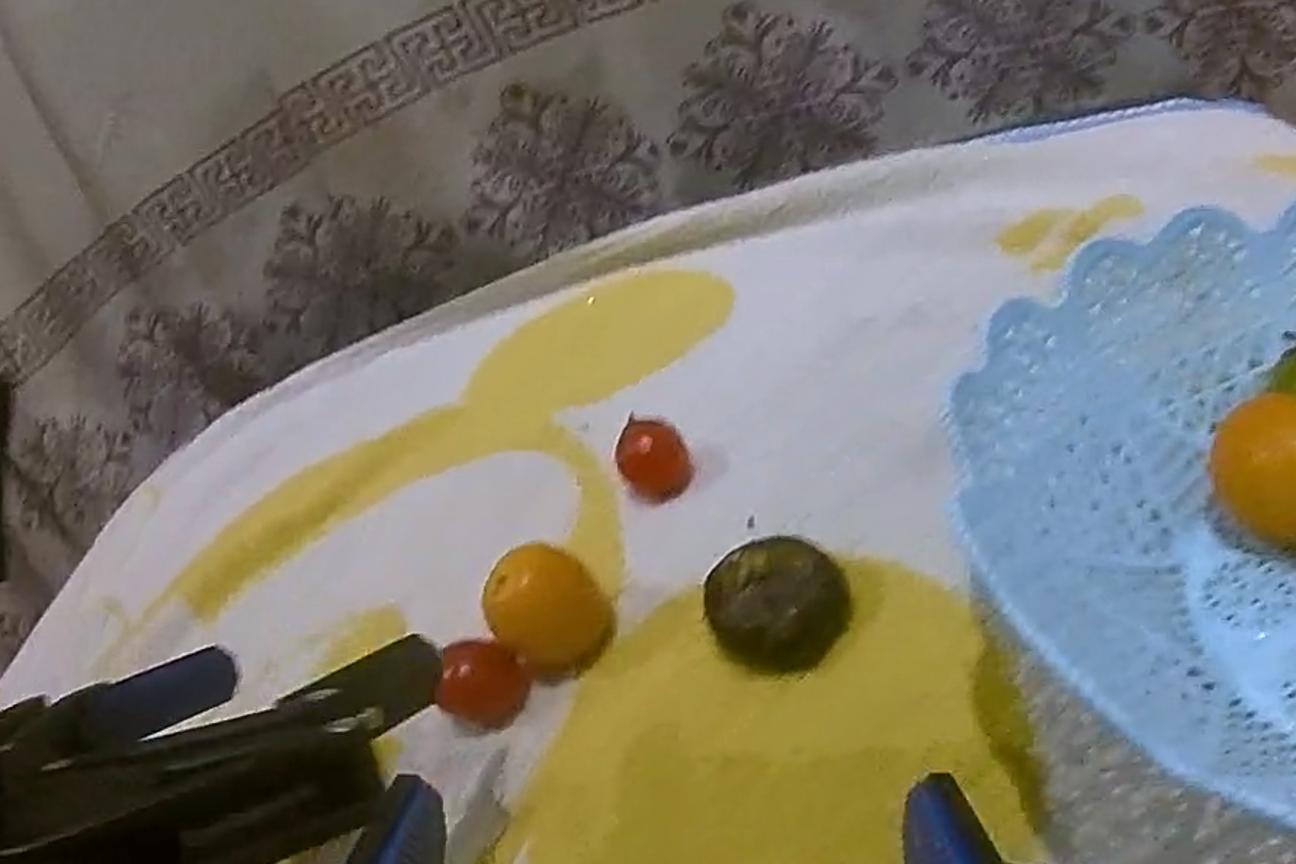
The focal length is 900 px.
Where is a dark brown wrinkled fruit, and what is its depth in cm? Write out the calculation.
Position in the image: (776, 601)
Edges: (727, 653), (827, 553)
Size in pixels = √((827 - 727)² + (653 - 553)²) = 141 px
True size ≈ 3.8 cm
Depth = focal length × true size / size in pixels = 900 × 3.8 / 141 = 24.3 cm
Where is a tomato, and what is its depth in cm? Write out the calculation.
Position in the image: (486, 687)
Edges: (478, 727), (490, 641)
Size in pixels = √((490 - 478)² + (727 - 641)²) = 87 px
True size ≈ 2.7 cm
Depth = focal length × true size / size in pixels = 900 × 2.7 / 87 = 27.9 cm
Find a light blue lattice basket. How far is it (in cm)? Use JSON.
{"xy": [1244, 667], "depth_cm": 16.9}
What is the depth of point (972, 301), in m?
0.32
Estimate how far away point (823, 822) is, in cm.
20.1
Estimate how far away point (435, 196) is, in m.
0.55
